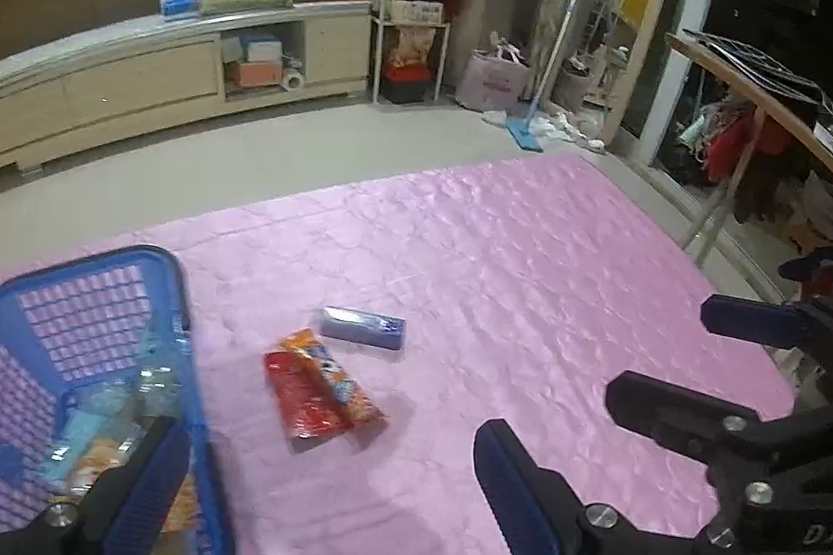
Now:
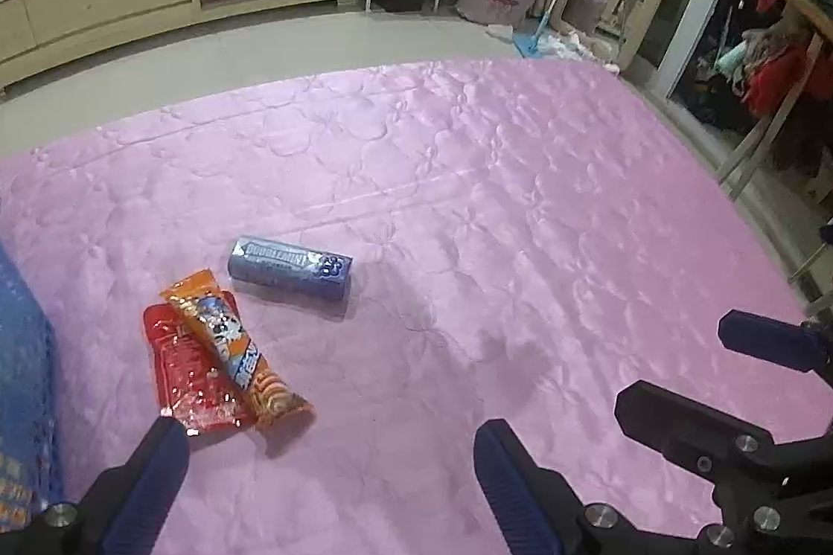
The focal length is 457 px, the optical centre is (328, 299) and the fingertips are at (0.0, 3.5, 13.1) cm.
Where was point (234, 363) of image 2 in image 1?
[337, 387]
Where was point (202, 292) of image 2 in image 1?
[309, 343]
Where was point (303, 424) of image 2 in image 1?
[381, 428]
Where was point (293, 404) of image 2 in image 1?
[375, 415]
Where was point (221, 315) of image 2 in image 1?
[325, 357]
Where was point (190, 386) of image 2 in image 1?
[302, 406]
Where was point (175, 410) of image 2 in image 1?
[292, 422]
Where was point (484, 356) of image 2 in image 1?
[497, 382]
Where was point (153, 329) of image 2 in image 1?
[271, 369]
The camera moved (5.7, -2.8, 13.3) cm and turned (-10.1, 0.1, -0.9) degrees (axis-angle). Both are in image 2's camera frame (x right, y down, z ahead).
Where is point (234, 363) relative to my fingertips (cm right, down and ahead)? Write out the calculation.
Match in image 1: (337, 387)
Lens distortion: small
Corrected for the turn = (337, 387) rotated by (10.1, -0.1, 0.9) degrees = (335, 306)
Parallax in x = 335 − 234 = 101 px
Pixels from centre = 335 − 328 = 7 px
Depth = (focal length × move right − pixels from centre × move ahead) ÷ parallax = (457 × 5.7 − 7 × 13.3) ÷ 101 = (2604.9 − 93.1) ÷ 101 = 2511.8 ÷ 101 = 24.9 cm
Right of the camera ≈ -5.3 cm
Down from the camera ≈ 3.5 cm
From the fingertips = (right, down, depth) − fingertips = (-5.3, 3.5, 24.9) − (0.0, 3.5, 13.1) = (-5.3, 0.0, 11.8) cm
Is that point where the fingertips would close? no
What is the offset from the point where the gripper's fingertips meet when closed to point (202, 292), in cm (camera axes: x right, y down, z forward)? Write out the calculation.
Match in image 1: (309, 343)
Lens distortion: small
Corrected for the turn = (309, 343) rotated by (10.1, -0.1, 0.9) degrees = (308, 262)
Parallax in x = 308 − 202 = 106 px
Pixels from centre = 308 − 328 = -20 px
Depth = (focal length × move right − pixels from centre × move ahead) ÷ parallax = (457 × 5.7 − (-20) × 13.3) ÷ 106 = (2604.9 − (-266)) ÷ 106 = 2870.9 ÷ 106 = 27.1 cm
Right of the camera ≈ -7.7 cm
Down from the camera ≈ -0.5 cm
From the fingertips = (right, down, depth) − fingertips = (-7.7, -0.5, 27.1) − (0.0, 3.5, 13.1) = (-7.7, -4.0, 14.0) cm
Is that point where the fingertips would close? no
